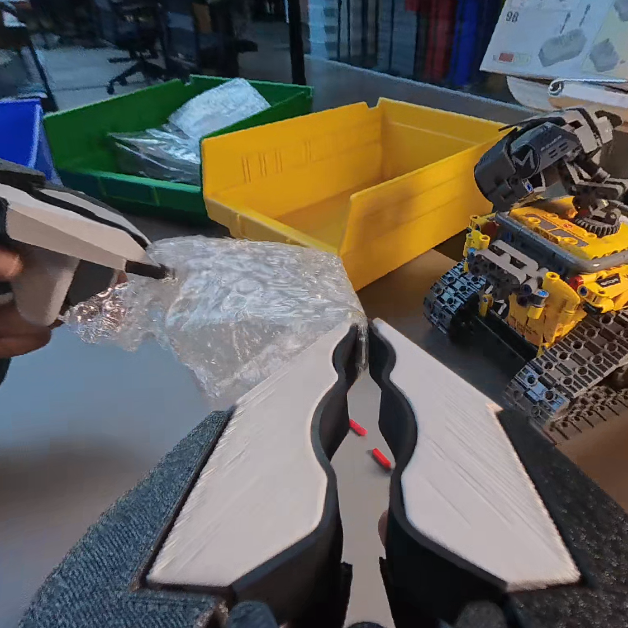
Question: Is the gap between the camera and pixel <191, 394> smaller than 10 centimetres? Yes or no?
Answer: No.

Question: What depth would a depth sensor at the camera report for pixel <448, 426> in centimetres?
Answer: Relative to the camera, pixel <448, 426> sits at a depth of 8.6 centimetres.

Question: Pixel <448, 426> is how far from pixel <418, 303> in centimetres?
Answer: Pixel <418, 303> and pixel <448, 426> are 34.2 centimetres apart.

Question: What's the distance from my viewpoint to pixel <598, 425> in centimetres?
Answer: Along the camera's viewing axis, pixel <598, 425> is 28.2 centimetres out.

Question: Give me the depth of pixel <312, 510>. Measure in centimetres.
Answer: The camera depth at pixel <312, 510> is 7.1 centimetres.

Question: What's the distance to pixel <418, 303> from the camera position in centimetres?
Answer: The range from the camera to pixel <418, 303> is 41.9 centimetres.

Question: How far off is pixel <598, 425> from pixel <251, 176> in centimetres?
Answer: The segment joining pixel <251, 176> and pixel <598, 425> has a length of 43.4 centimetres.

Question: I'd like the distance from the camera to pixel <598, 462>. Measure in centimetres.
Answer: The z-distance from the camera to pixel <598, 462> is 25.8 centimetres.

